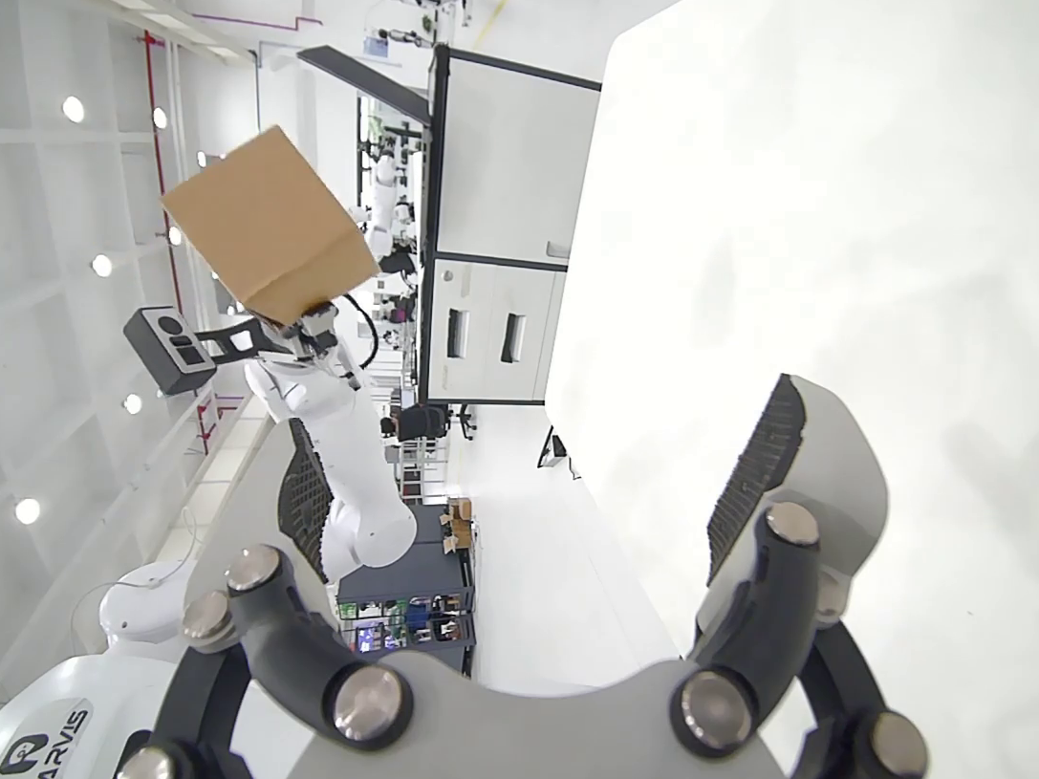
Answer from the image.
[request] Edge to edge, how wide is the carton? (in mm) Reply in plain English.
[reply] About 78 mm.
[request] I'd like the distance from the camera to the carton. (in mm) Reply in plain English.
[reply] It's roughly 257 mm from the lens.
